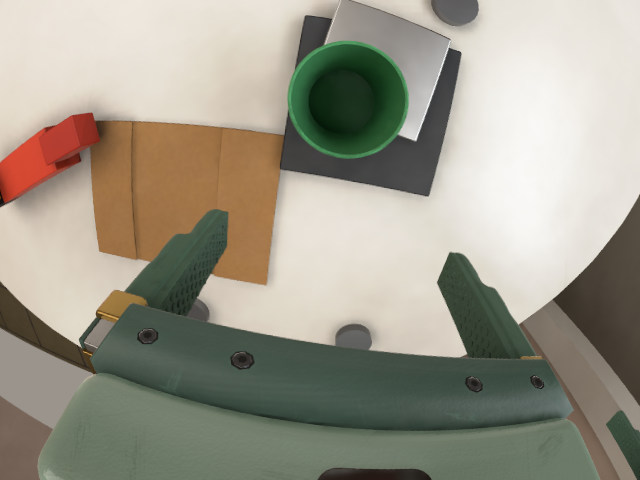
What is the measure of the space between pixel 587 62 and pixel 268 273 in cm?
44.5

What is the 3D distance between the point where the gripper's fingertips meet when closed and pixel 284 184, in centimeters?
15.8

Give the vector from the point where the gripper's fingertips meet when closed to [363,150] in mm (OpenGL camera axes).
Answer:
(15, 56, -20)

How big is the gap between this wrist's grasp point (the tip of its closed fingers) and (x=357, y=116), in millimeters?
132

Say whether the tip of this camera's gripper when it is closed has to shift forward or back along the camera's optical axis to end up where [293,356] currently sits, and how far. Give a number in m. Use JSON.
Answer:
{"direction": "back", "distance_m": 0.092}

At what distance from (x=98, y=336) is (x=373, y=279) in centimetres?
29.6

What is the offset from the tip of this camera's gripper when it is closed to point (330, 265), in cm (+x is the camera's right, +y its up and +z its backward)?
(0.2, -2.2, -17.6)

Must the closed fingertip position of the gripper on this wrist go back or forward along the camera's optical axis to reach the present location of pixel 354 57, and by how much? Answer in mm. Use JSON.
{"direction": "forward", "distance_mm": 20}

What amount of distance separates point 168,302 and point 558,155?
14.94 inches

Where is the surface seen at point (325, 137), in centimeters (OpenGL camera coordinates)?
(0.4, 7.0, -20.5)

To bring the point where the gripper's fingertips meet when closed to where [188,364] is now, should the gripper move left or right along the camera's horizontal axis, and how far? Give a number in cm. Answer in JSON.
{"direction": "left", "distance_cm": 3.4}

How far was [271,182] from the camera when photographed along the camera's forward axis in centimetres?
28.7

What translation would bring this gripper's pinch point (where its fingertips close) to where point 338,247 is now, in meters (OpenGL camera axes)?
(0.009, -0.003, -0.167)

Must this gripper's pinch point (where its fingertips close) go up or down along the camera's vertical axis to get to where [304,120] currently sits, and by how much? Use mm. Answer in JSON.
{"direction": "up", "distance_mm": 81}

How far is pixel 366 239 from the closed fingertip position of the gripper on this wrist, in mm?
168

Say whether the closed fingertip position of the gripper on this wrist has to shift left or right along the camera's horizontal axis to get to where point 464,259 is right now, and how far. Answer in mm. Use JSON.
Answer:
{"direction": "right", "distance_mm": 62}

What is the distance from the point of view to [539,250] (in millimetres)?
318

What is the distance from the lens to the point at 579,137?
259mm

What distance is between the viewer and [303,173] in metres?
0.289

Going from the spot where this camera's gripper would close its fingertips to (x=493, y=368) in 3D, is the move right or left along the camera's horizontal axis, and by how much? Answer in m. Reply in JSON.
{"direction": "right", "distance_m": 0.033}
